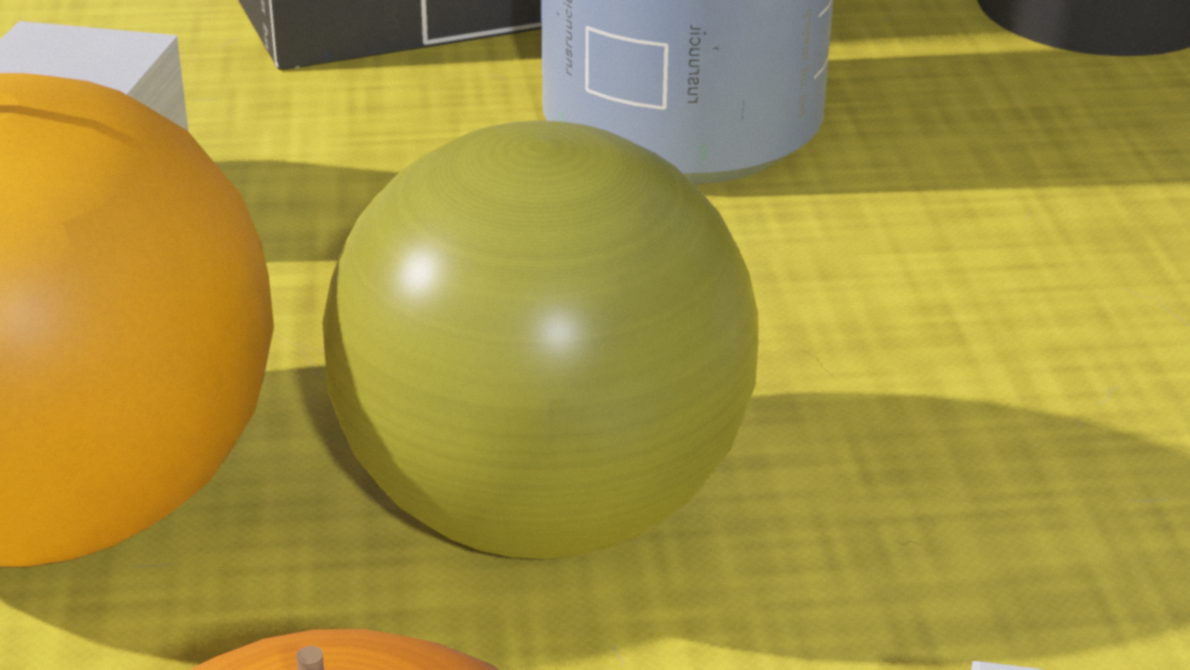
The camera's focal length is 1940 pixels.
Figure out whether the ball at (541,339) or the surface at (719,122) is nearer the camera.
the ball at (541,339)
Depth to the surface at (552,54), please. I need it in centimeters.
40.5 centimetres
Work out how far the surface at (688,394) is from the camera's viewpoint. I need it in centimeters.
27.3 centimetres
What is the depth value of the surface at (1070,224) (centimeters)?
39.4 centimetres
